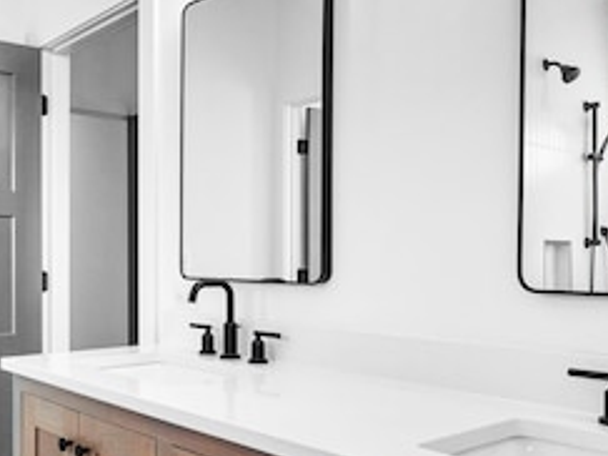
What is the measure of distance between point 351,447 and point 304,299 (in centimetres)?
85

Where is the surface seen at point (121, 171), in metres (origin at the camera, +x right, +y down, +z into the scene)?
(-1.20, -0.37, 4.70)

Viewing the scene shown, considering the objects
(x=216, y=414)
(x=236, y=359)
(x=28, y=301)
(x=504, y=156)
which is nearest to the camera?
(x=216, y=414)

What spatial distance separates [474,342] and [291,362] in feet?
1.68

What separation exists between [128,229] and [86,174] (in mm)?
463

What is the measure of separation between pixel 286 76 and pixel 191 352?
83cm

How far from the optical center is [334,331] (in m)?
1.77

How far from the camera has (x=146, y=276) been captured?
2.38 m

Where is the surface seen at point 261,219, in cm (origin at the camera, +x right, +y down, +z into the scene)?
(-12, -2, 197)

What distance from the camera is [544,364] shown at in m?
1.40

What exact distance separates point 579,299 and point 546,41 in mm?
465

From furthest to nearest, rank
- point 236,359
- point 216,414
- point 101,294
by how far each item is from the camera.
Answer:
point 101,294 > point 236,359 > point 216,414

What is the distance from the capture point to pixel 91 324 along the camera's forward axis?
4443 millimetres

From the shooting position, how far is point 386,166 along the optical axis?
169 cm

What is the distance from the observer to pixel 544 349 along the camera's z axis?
1.42 meters

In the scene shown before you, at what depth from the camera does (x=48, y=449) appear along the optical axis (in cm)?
166

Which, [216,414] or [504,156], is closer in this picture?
[216,414]

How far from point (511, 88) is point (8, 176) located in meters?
2.01

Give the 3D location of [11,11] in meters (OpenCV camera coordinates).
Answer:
(-1.23, -0.90, 2.97)

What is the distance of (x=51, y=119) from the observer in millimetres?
2924

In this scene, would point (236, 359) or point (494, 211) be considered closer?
point (494, 211)

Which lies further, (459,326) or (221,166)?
(221,166)

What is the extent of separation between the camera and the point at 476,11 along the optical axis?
1.55 m
